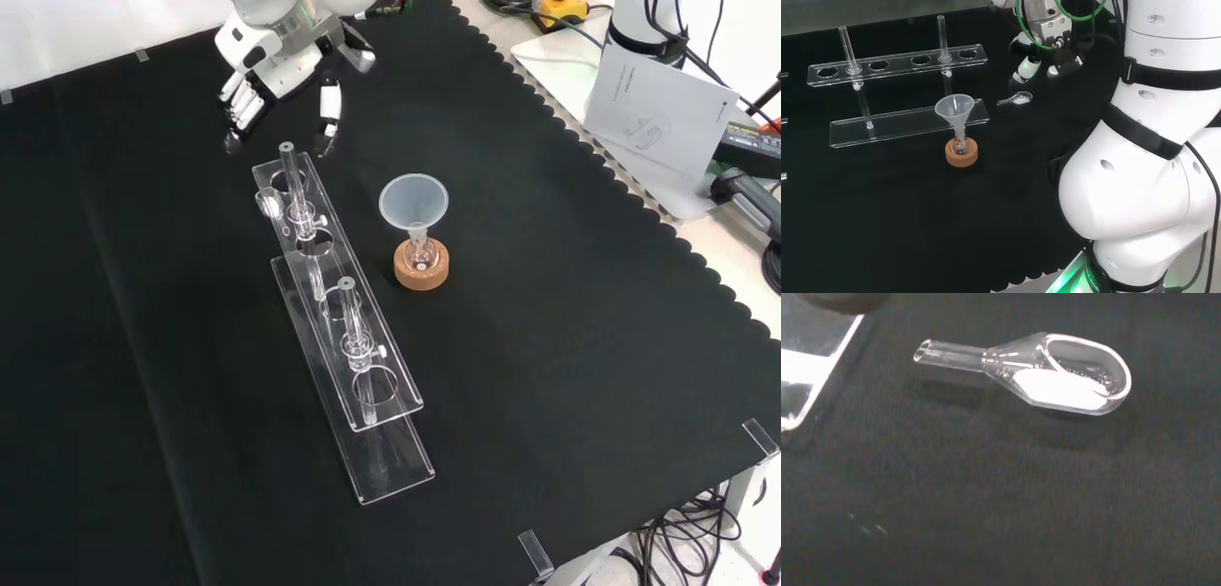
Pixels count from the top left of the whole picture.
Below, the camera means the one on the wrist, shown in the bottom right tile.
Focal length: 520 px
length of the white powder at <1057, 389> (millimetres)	44
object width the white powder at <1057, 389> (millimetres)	16
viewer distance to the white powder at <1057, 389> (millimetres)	262
